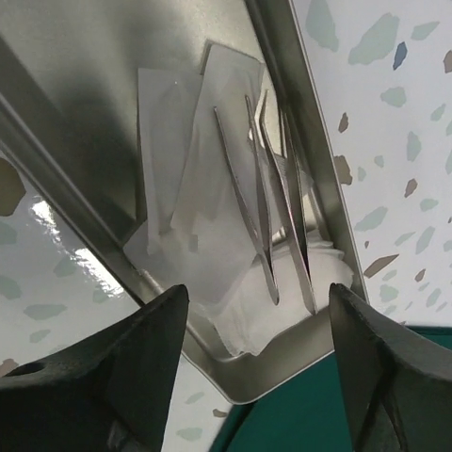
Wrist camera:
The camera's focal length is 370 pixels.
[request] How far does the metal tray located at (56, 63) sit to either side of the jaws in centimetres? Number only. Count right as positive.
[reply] -5.9
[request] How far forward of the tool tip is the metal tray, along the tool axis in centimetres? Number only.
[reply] 3.1
